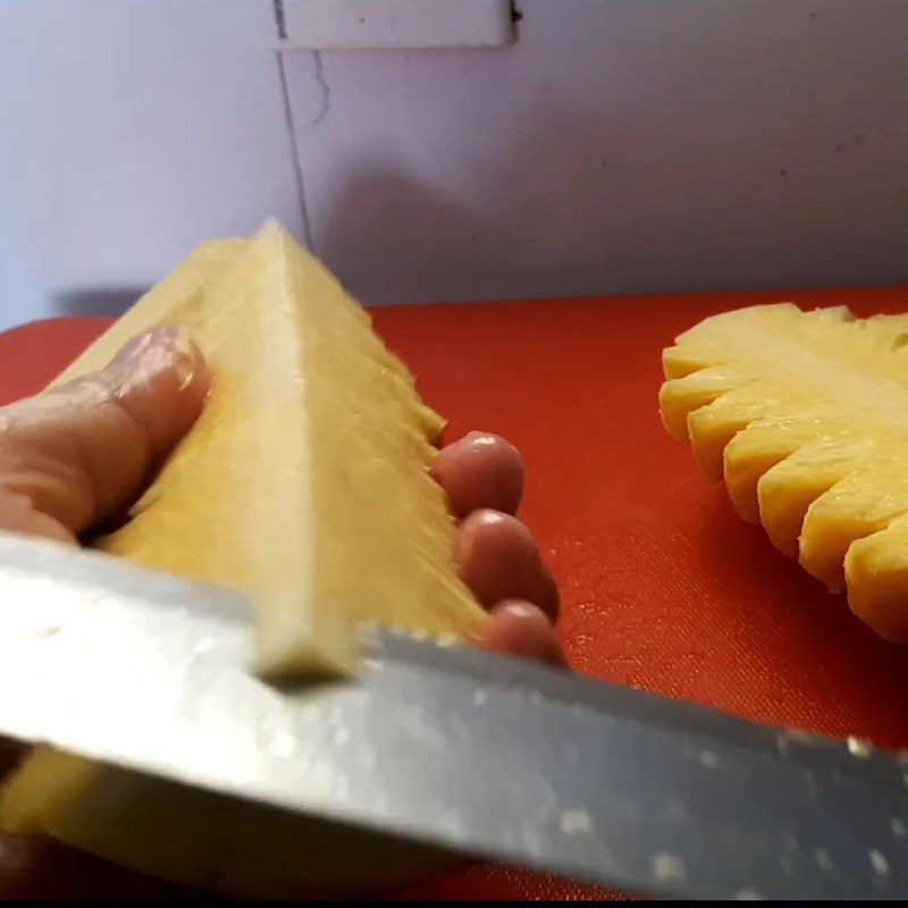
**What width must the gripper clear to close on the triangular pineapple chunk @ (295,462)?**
Something like 6.7 cm.

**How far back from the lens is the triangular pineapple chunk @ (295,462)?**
I'd estimate 30.4 cm.

